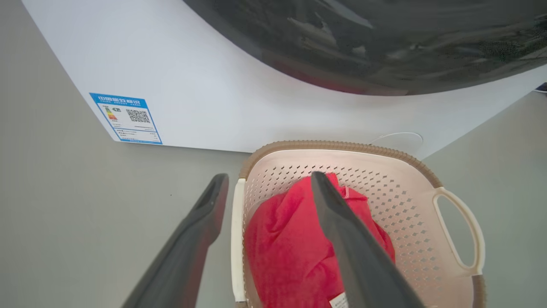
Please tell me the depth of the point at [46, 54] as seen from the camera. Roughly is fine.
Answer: 43 cm
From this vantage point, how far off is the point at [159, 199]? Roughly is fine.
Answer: 33 cm
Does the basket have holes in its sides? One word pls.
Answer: Yes
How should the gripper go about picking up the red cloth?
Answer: Pinch a raised fold of the fabric from above and lift slowly so it doesn't snag on the basket.
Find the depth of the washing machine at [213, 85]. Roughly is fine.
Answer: 24 cm
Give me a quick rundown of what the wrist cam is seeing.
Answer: A laundry basket with red fabric in it sits on a grey floor in front of a white front-loading appliance with a dark round door. The appliance has a blue and white label with a QR code near its lower left. Two dark gripper fingers reach in from the bottom of the frame.
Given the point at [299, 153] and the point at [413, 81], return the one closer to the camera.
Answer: the point at [413, 81]
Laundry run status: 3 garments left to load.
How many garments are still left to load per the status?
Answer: There are 3 garments left to load.
